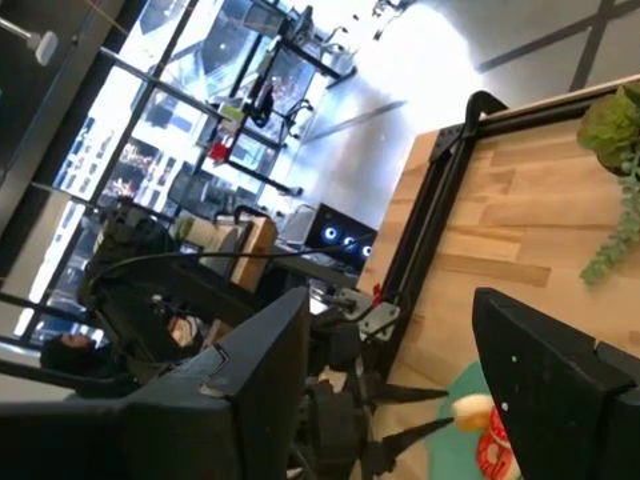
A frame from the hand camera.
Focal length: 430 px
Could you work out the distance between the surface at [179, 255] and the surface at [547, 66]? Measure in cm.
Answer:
196.8 cm
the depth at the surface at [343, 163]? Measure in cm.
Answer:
360.0 cm
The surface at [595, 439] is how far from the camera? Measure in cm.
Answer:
6.0 cm
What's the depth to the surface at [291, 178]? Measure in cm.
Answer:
474.8 cm
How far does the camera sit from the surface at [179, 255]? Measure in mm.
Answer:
542 mm
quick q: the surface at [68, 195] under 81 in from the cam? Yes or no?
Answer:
No
